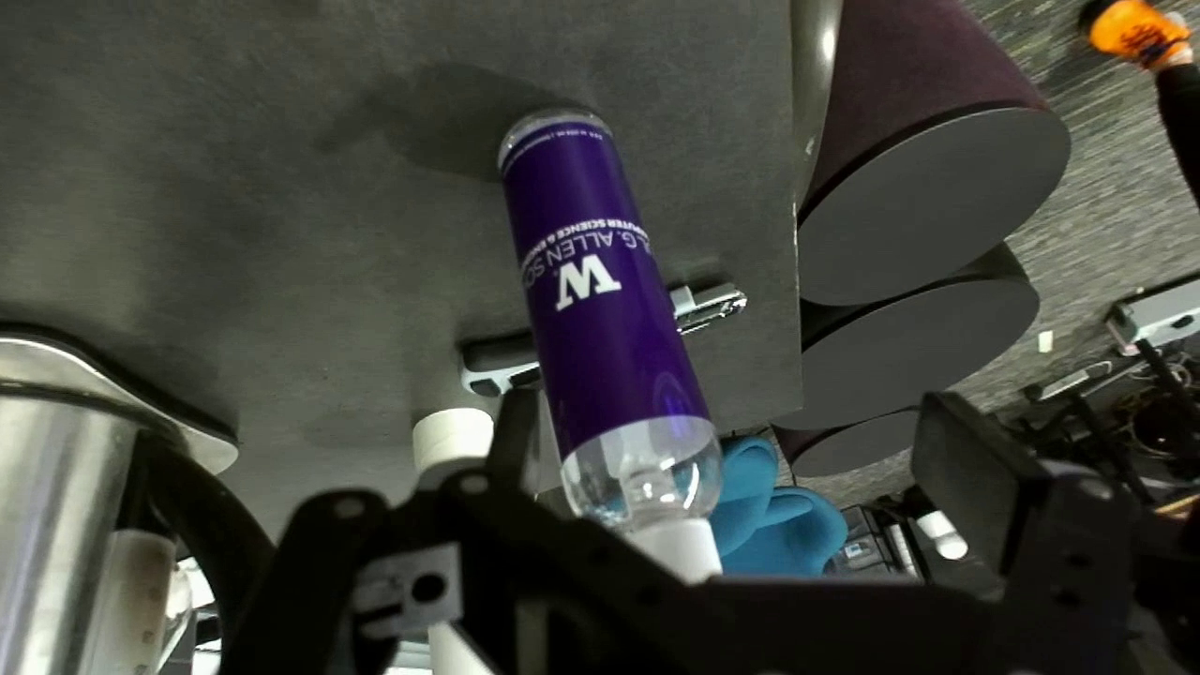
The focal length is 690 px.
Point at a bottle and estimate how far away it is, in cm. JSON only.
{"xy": [635, 434], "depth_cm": 18.3}
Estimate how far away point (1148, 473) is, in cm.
396.6
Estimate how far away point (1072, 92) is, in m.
1.71
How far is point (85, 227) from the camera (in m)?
0.25
